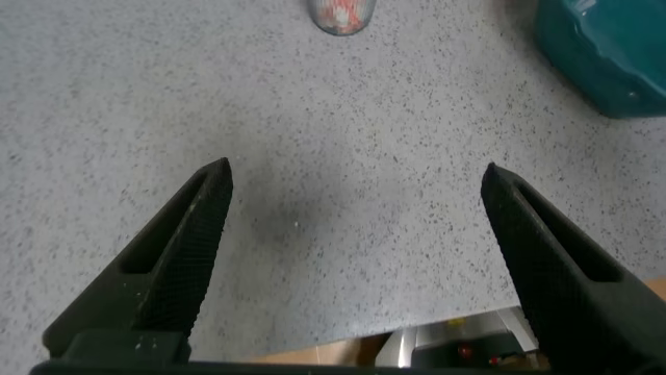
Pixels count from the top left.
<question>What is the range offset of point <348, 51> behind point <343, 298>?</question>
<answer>roughly 0.062 m</answer>
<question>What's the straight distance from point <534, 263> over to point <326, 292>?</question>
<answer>roughly 0.233 m</answer>
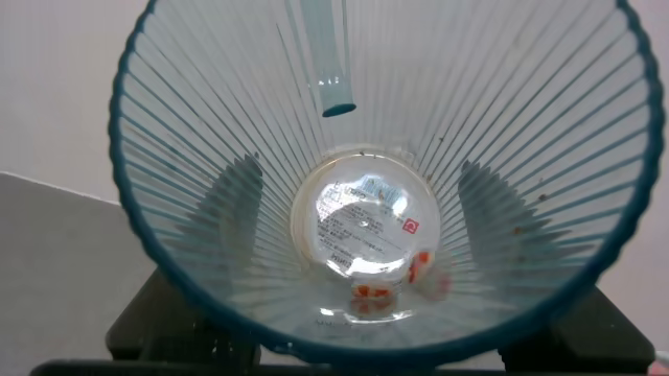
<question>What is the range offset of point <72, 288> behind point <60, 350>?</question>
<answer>roughly 0.077 m</answer>
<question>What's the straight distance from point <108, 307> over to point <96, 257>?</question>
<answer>roughly 0.121 m</answer>
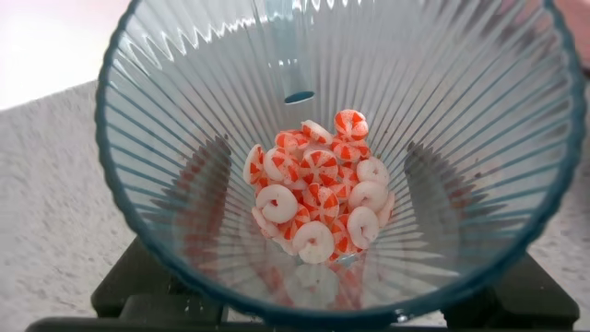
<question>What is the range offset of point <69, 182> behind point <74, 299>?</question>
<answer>roughly 0.042 m</answer>
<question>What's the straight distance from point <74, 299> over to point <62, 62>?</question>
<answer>roughly 0.233 m</answer>
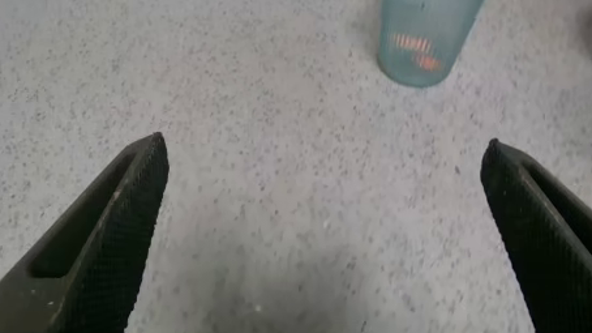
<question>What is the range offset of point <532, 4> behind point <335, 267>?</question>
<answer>roughly 0.154 m</answer>
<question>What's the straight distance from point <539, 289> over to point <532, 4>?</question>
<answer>roughly 0.456 m</answer>
